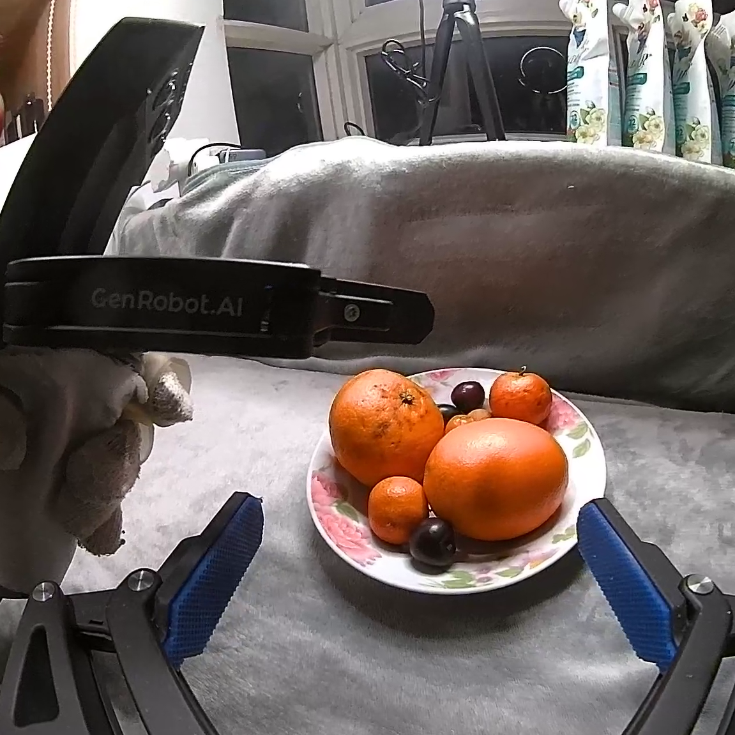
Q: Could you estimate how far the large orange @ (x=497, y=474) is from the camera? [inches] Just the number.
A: 6.9
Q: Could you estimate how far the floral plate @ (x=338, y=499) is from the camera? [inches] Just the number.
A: 8.8
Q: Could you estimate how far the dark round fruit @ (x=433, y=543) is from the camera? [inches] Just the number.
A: 7.0
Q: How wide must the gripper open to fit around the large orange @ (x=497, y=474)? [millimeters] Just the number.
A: 73
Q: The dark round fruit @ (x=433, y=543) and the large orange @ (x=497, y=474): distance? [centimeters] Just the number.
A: 4.5
